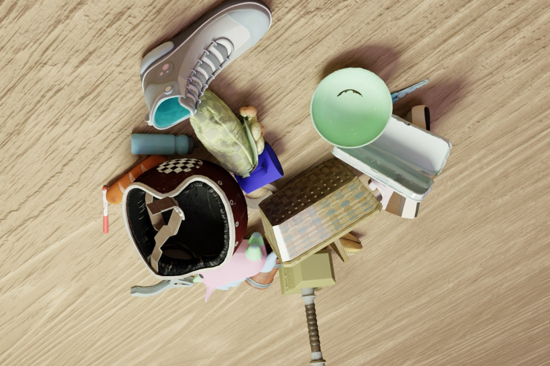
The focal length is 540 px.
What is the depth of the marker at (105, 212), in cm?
117.7
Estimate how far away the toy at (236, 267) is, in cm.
130.0
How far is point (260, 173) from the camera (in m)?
1.06
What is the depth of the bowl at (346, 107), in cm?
103.4
